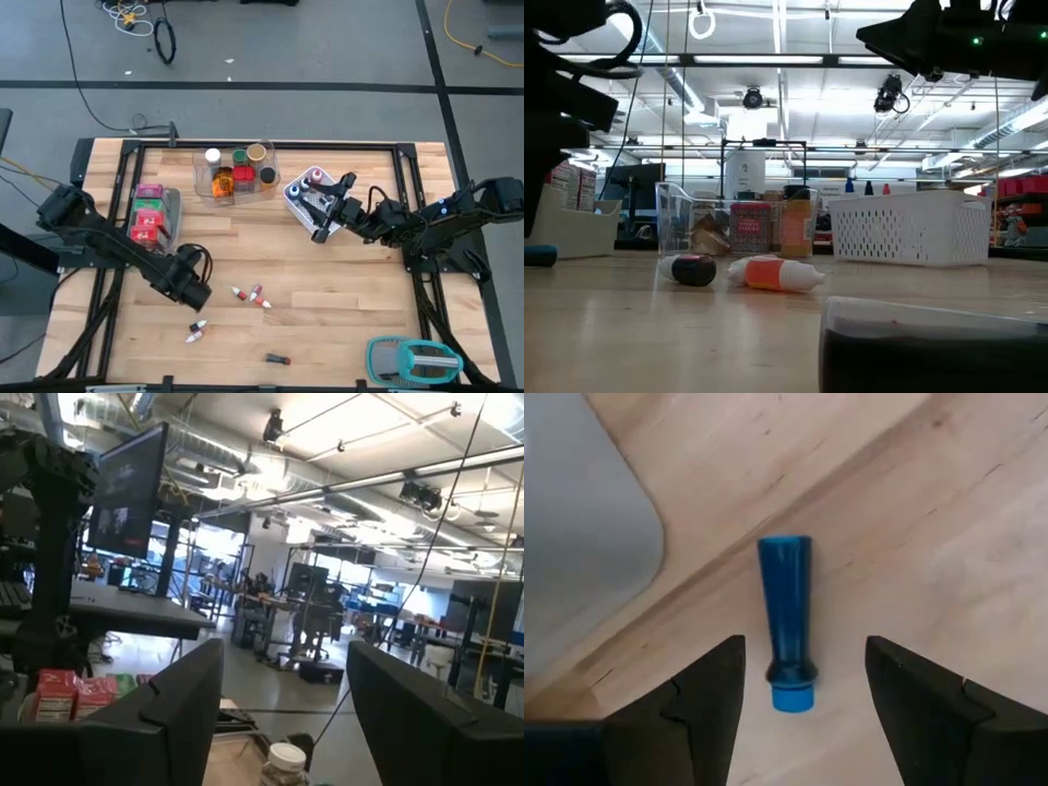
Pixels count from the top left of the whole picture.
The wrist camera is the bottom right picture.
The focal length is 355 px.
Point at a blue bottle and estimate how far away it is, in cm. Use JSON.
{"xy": [784, 635], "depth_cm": 13.2}
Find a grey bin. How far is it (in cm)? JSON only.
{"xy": [567, 536], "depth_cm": 10.3}
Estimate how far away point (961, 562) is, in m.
0.130
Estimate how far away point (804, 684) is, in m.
0.133
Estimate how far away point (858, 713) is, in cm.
14.7
